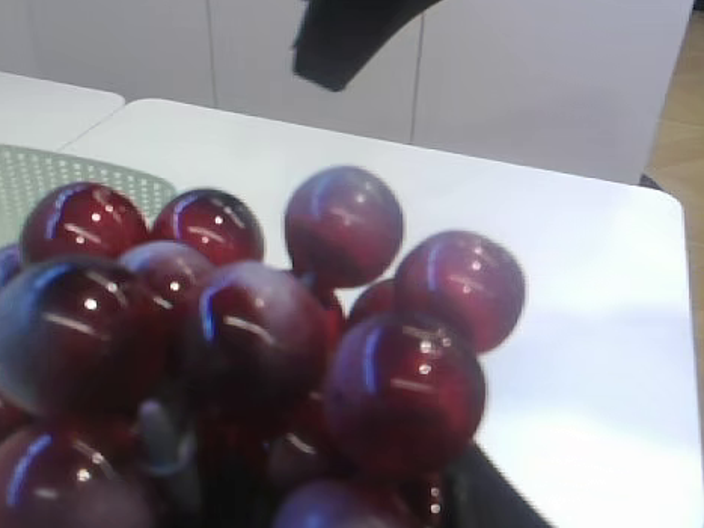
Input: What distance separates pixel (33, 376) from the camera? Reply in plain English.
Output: From the lens, pixel (33, 376) is about 8.9 cm away.
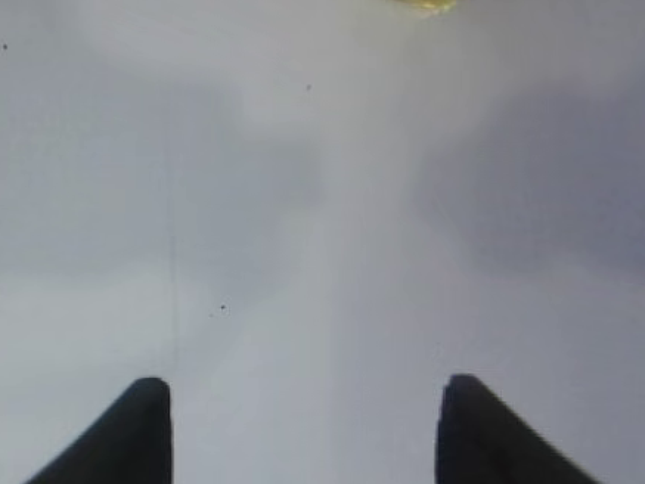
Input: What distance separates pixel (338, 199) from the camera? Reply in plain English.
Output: From the lens, pixel (338, 199) is about 25.2 cm away.
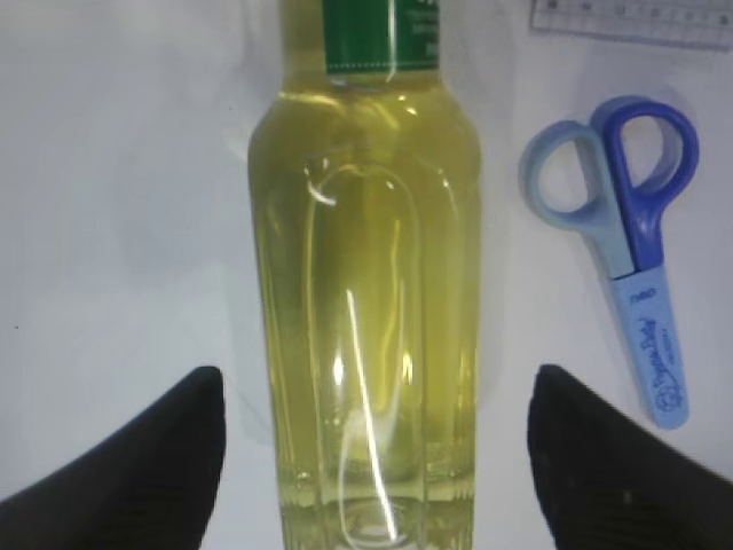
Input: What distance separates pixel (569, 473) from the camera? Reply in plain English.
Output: From the lens, pixel (569, 473) is about 10.0 cm away.
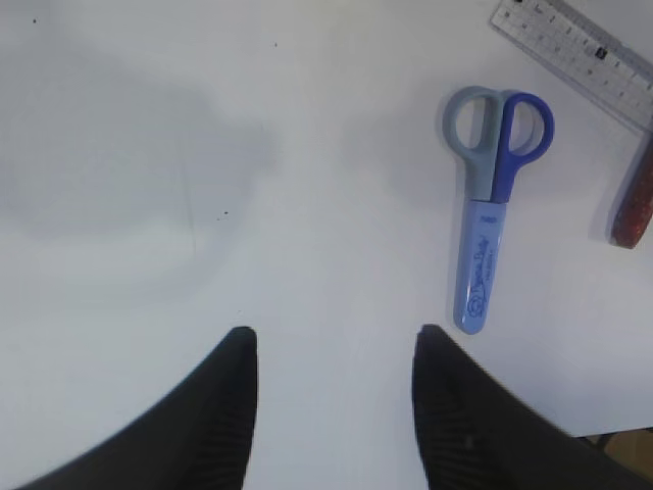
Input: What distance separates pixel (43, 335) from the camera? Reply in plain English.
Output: From the lens, pixel (43, 335) is about 23.2 cm away.
